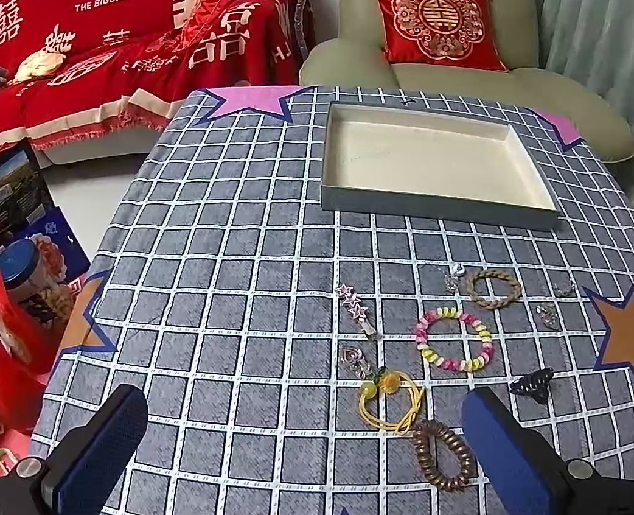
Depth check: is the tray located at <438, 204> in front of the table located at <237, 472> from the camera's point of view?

No

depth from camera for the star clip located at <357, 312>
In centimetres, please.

32.6 centimetres

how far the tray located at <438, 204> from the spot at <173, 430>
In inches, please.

13.4 inches

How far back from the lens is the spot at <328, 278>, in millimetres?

356 millimetres

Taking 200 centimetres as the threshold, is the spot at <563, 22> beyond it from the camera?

No

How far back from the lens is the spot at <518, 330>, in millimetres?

316 millimetres

